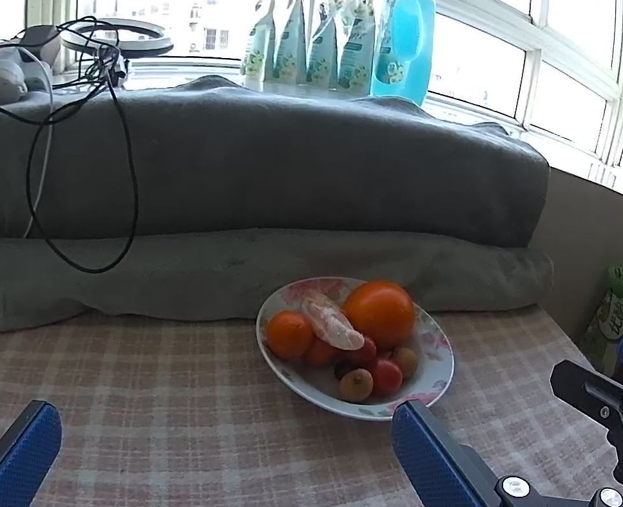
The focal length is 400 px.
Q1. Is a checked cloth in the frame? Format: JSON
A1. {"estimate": true}

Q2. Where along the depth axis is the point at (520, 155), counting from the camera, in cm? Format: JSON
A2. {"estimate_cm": 45.2}

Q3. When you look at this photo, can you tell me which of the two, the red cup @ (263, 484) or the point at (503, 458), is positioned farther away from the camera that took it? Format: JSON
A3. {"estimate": null}

